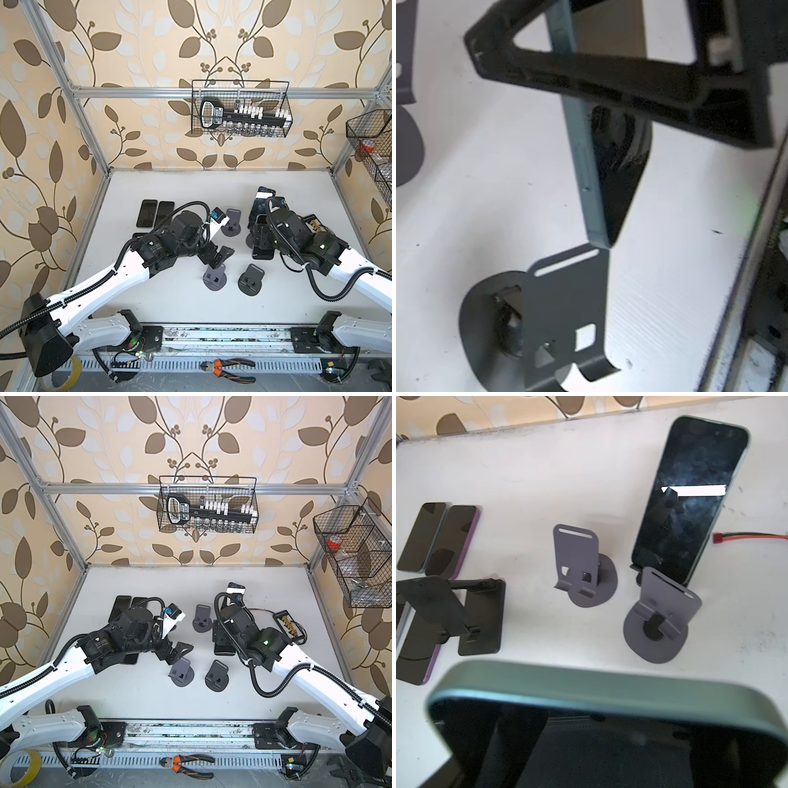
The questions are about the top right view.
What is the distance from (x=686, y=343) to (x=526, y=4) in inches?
12.71

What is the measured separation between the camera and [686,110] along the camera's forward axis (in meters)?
0.123

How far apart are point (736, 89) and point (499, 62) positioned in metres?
0.060

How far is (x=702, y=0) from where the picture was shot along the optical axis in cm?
10.8

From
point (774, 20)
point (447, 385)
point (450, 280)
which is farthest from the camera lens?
point (450, 280)

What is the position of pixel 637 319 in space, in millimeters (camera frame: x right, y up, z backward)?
(28, -87, -385)

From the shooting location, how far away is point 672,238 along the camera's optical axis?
0.431 metres

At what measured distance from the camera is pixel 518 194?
378 mm

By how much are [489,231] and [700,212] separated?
0.628ft

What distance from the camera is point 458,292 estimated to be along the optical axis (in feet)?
1.061

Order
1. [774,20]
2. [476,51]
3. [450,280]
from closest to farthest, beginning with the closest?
1. [774,20]
2. [476,51]
3. [450,280]

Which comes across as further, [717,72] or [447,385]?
[447,385]

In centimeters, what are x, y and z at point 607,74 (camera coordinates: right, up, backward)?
(0.3, 3.0, -12.7)

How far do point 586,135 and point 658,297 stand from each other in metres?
0.269

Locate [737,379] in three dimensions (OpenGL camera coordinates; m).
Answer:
(0.096, -0.126, -0.406)

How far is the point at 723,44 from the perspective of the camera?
0.362 ft

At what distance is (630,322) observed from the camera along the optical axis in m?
0.381

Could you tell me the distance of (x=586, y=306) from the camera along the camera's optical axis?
28.1cm

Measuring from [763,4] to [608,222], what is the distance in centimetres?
8.7

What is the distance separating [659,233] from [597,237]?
0.836 ft

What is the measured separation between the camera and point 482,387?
30.7cm

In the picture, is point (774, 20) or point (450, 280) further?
point (450, 280)
